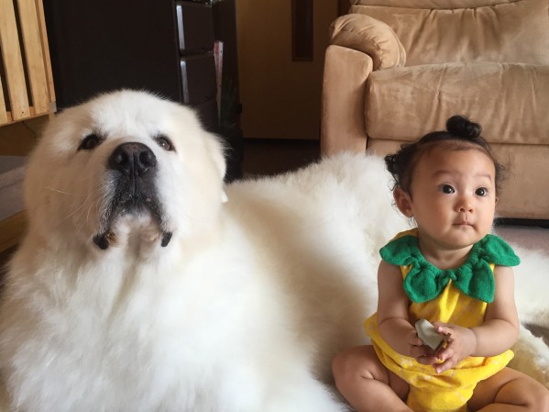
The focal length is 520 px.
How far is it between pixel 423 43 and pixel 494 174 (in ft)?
9.23

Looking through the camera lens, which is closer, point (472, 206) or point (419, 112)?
point (472, 206)

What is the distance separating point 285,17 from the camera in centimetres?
487

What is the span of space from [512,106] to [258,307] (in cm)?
193

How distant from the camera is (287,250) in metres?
1.46

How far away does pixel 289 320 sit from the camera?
1301 mm

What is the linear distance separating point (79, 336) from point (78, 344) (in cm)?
2

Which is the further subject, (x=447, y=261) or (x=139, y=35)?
(x=139, y=35)

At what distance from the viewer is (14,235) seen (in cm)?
228

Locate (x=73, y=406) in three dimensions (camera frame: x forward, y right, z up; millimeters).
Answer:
(1073, -413, -411)

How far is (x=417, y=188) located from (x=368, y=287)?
444 mm

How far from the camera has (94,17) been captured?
255 centimetres

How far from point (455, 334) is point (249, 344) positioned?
1.42ft

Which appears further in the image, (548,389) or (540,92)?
(540,92)

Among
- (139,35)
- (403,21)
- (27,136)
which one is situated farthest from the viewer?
(403,21)

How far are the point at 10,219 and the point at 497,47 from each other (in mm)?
3222

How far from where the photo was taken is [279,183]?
1.78 m

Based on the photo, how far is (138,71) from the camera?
258 centimetres

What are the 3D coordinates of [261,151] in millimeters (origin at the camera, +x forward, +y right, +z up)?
(4824, -119, 500)

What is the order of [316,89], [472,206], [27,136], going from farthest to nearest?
1. [316,89]
2. [27,136]
3. [472,206]

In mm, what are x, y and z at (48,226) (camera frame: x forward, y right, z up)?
(1078, -468, -42)

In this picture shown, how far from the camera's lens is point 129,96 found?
1.18m

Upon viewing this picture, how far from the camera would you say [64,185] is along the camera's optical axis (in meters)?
1.07
